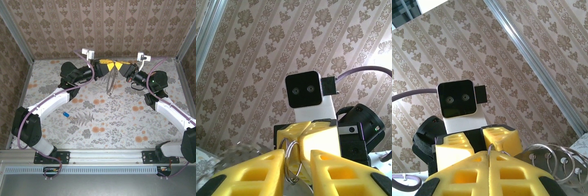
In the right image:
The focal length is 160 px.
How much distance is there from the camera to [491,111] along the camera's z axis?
2.559 ft

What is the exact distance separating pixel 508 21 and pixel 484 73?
0.293 metres

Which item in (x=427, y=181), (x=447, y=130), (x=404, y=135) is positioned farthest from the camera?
(x=404, y=135)

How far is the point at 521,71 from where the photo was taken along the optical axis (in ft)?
2.703

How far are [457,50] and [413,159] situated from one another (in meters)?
0.543

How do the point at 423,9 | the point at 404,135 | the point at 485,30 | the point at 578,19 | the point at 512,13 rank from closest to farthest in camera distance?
1. the point at 578,19
2. the point at 404,135
3. the point at 512,13
4. the point at 485,30
5. the point at 423,9

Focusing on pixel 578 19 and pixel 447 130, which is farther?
pixel 578 19

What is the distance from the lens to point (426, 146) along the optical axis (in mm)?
233

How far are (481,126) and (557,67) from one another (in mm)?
648

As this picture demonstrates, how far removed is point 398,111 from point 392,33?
36.0 centimetres

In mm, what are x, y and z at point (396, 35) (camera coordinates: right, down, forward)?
(-433, -289, 719)

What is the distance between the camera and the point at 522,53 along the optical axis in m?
0.827

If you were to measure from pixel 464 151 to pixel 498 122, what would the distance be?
68.6 cm

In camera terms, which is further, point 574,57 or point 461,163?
point 574,57

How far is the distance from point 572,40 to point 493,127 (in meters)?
0.558

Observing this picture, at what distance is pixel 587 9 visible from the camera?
46.9 cm

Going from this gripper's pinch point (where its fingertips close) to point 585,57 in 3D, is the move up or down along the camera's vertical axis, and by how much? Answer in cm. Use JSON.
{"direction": "up", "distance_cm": 18.0}

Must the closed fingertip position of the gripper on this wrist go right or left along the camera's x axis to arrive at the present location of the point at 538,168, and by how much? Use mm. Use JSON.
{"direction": "right", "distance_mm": 22}

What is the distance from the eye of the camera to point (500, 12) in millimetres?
801

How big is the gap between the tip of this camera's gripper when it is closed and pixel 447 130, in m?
0.105

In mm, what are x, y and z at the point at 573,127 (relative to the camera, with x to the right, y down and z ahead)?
(441, 156, 841)

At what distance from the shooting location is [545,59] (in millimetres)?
764

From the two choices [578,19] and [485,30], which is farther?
[485,30]

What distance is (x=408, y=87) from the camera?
28.22 inches

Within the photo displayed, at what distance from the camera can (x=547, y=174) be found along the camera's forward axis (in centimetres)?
6.5

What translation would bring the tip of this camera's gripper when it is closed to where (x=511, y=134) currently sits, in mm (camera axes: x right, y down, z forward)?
(18, -7, 34)

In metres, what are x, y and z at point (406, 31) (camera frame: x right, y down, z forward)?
(-0.390, -0.312, 0.730)
